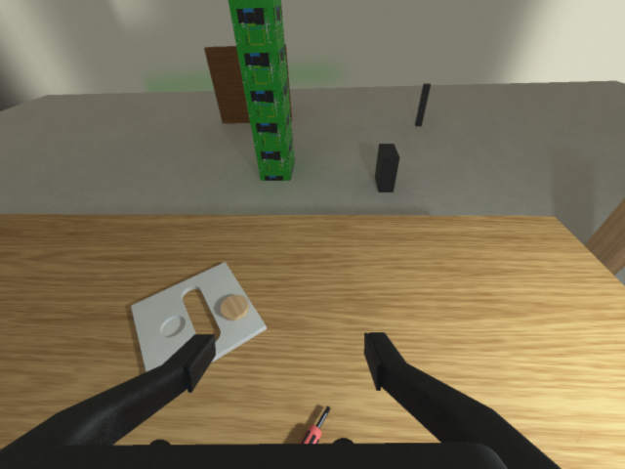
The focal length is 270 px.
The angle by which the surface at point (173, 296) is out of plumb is 90°.
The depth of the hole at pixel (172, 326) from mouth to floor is 8 mm.
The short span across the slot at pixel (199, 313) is 41 mm.
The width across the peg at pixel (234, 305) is 54 mm.
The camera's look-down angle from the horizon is 41°.
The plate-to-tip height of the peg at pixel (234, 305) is 11 mm.
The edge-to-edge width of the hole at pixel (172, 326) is 47 mm.
